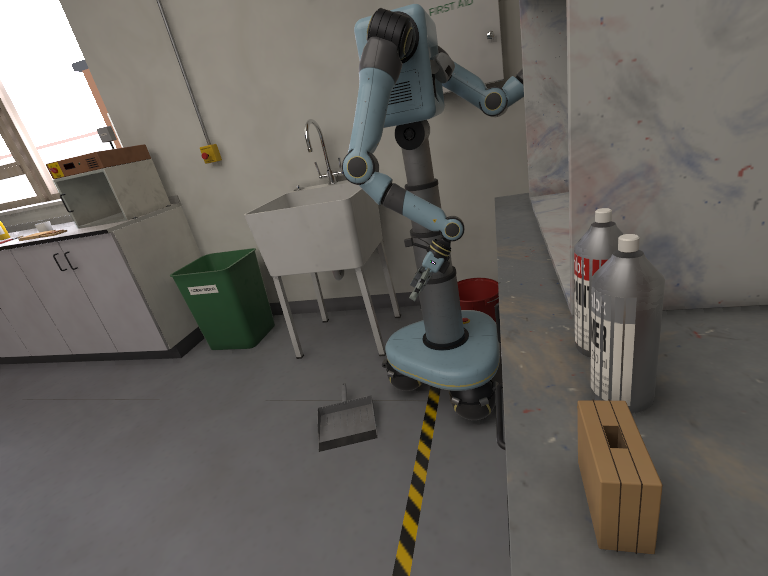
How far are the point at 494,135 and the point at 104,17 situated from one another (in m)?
2.298

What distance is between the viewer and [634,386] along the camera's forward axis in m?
0.382

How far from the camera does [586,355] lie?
19.17 inches

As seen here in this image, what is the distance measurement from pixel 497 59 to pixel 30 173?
3.583m

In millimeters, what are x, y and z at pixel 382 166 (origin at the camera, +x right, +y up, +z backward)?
(-9, 691, -2260)

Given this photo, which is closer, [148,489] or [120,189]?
[148,489]

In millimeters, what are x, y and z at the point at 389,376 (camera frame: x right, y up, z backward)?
(24, -387, -1738)

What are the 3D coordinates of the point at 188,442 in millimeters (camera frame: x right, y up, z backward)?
(-888, -702, -1804)

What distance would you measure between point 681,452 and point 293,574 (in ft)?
3.944

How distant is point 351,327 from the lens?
2.500 metres

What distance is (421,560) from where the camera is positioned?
3.721 ft

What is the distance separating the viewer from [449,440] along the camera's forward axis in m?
1.514

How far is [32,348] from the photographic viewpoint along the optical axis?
279.9 centimetres

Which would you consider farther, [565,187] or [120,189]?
[120,189]

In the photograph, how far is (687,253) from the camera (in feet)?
1.649

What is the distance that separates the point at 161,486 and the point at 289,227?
120.8 centimetres

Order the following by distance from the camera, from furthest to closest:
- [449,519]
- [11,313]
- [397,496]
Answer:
[11,313] → [397,496] → [449,519]

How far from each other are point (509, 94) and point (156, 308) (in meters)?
2.248

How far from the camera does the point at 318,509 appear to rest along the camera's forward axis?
4.438ft

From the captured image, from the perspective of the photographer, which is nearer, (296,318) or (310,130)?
(310,130)

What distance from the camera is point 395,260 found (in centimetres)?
249.5

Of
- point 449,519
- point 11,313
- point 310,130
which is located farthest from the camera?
point 11,313

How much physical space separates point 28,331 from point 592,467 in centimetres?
356.2
